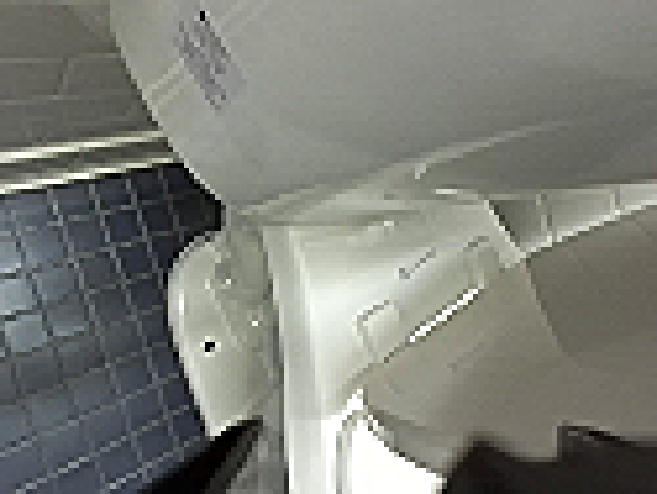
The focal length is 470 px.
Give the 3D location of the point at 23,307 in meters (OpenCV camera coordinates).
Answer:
(-0.409, 0.081, 0.620)

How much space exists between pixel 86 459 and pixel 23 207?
0.36 m

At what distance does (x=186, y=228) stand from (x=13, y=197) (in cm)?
24.1

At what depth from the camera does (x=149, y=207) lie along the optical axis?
2.415 ft

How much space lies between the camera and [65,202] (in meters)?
0.67

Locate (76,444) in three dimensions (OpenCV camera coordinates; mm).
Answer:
(-343, 269, 626)

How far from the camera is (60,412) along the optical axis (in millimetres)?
622

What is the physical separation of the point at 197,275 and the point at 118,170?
199 mm

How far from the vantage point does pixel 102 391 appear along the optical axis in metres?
0.66

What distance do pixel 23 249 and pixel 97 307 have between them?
0.404 ft

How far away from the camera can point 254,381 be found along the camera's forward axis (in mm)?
755

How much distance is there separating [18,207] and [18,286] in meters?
0.11

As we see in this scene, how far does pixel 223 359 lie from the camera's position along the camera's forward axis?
73.9 cm

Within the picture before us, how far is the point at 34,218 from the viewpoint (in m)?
0.65

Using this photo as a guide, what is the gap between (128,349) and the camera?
685 millimetres

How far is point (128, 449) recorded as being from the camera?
0.66 m

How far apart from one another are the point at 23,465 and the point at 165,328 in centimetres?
24.7

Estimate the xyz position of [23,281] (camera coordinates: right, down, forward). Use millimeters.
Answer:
(-412, 46, 626)
